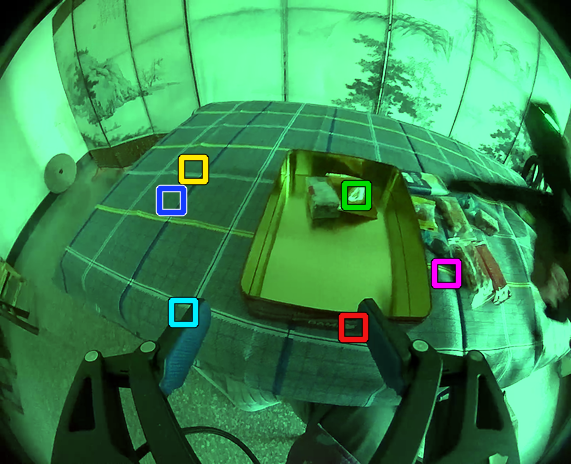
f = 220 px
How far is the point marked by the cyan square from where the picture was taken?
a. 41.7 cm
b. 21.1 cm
b
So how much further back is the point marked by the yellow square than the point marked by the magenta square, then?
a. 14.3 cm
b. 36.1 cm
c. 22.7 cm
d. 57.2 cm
a
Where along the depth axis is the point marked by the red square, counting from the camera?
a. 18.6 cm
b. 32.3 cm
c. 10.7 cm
a
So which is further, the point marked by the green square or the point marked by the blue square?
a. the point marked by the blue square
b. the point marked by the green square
a
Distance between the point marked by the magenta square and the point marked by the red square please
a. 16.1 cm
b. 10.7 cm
a
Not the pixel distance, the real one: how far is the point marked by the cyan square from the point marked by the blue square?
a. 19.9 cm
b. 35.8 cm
a
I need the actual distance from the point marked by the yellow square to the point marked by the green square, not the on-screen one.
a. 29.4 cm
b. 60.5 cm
a
